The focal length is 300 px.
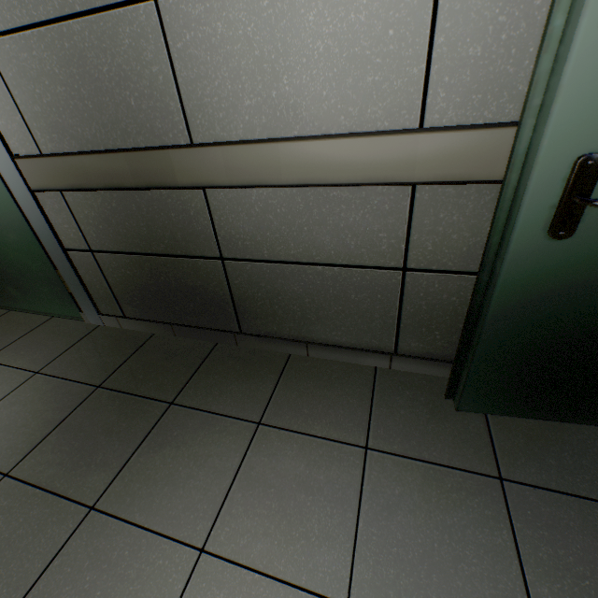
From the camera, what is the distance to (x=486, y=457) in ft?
3.95

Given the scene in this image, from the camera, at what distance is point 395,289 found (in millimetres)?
1383

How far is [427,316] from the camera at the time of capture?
1.41 metres

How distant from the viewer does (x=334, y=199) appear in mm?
1239

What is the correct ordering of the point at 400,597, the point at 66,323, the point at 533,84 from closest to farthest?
the point at 533,84
the point at 400,597
the point at 66,323

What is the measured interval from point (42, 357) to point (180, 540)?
164 cm

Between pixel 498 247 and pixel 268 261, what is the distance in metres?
0.96

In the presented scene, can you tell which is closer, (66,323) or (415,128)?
(415,128)

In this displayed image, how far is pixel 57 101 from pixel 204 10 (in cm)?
85

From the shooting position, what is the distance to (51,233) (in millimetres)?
1824

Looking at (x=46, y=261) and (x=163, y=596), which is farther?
(x=46, y=261)

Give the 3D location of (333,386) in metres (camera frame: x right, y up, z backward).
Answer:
(0.18, -0.46, -1.57)

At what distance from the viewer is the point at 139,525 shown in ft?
3.64

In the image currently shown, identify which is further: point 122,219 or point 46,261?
point 46,261

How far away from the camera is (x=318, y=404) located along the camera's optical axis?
4.87 ft

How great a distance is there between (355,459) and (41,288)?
8.05 ft

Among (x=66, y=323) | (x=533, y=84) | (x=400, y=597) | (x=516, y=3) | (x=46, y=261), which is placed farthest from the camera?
(x=66, y=323)

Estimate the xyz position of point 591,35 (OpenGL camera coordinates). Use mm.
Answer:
(631, 567, -645)

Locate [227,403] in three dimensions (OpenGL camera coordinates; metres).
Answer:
(-0.37, -0.54, -1.54)

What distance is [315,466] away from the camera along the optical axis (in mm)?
1231

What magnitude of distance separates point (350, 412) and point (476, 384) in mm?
559

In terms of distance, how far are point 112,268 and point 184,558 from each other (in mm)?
1580

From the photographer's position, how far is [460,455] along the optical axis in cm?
122
